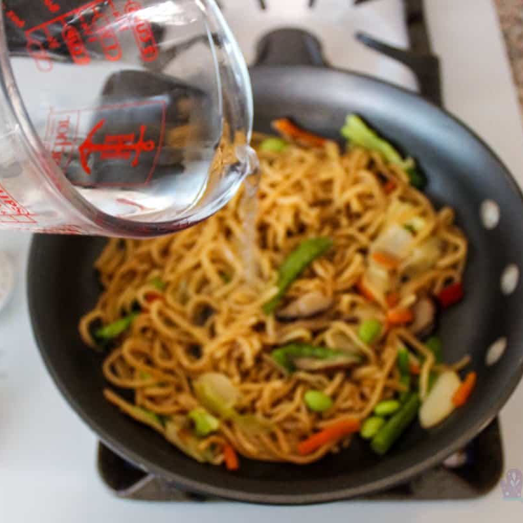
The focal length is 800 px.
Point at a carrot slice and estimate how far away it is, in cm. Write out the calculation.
Position in the image: (328, 435)
Edge pixels: (297, 450), (359, 421)
Span in pixels = √((359 - 297)² + (450 - 421)²) = 68 px
Real span ≈ 3.9 cm
Depth = focal length · real span / span in pixels = 800 · 3.9 / 68 = 45.9 cm
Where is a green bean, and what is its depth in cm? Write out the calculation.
Position in the image: (309, 354)
Edge pixels: (269, 355), (360, 357)
Span in pixels = √((360 - 269)² + (357 - 355)²) = 91 px
Real span ≈ 5.6 cm
Depth = focal length · real span / span in pixels = 800 · 5.6 / 91 = 49.2 cm
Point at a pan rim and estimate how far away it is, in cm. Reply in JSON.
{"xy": [329, 493], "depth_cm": 39.2}
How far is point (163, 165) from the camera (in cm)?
41.7
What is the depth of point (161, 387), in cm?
48.2
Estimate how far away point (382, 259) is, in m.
0.515
